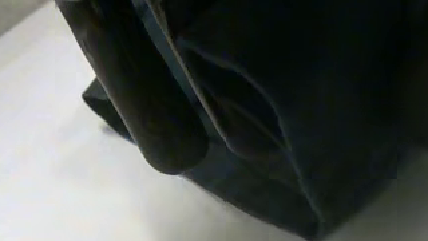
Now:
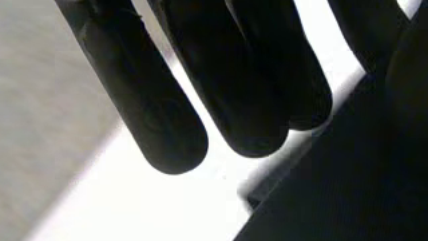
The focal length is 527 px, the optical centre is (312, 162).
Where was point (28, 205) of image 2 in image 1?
out of view
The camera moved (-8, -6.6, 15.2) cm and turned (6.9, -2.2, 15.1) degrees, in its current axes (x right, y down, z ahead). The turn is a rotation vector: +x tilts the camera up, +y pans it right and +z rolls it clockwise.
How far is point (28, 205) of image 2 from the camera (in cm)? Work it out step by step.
Same point in image 1: out of view, so can't triangulate
Estimated depth ≈ 47.7 cm
